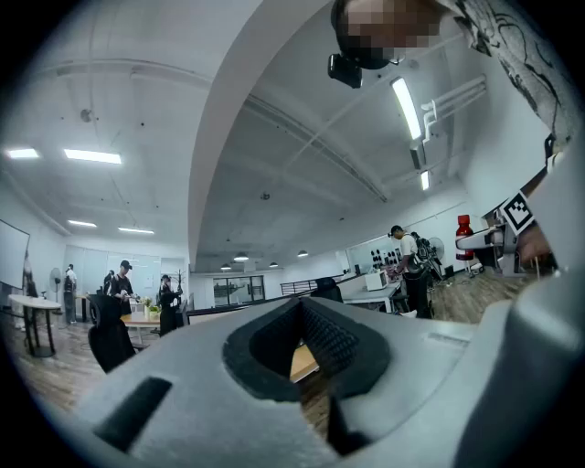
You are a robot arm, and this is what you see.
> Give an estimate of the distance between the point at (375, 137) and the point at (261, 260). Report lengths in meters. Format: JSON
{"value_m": 6.70}
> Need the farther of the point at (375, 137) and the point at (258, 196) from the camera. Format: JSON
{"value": "point at (258, 196)"}
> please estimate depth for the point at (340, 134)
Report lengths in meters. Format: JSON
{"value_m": 2.20}
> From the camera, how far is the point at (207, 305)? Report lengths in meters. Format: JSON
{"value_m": 5.45}
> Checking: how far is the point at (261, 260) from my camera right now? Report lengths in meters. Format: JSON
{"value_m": 6.92}
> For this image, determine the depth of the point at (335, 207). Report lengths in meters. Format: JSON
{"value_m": 5.27}
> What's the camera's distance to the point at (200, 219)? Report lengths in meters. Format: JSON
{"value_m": 1.79}
